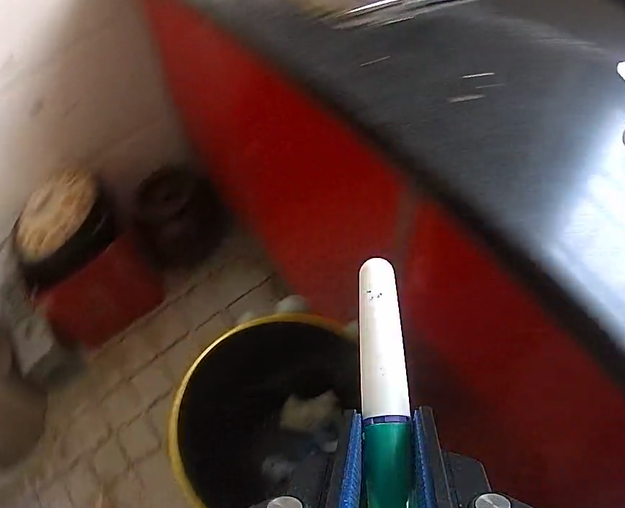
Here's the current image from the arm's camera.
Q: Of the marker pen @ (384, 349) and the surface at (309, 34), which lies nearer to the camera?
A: the marker pen @ (384, 349)
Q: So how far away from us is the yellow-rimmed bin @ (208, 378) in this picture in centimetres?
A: approx. 46.3cm
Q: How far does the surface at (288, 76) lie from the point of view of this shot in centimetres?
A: approx. 30.8cm
